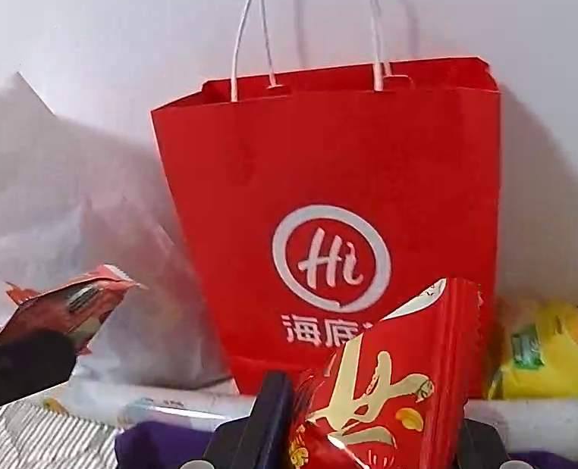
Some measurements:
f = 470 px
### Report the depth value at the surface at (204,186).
32.3 centimetres

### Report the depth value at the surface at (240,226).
33.1 centimetres

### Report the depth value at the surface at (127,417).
37.4 centimetres

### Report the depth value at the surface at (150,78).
40.6 centimetres

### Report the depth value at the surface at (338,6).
33.0 centimetres

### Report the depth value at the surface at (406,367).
8.5 centimetres

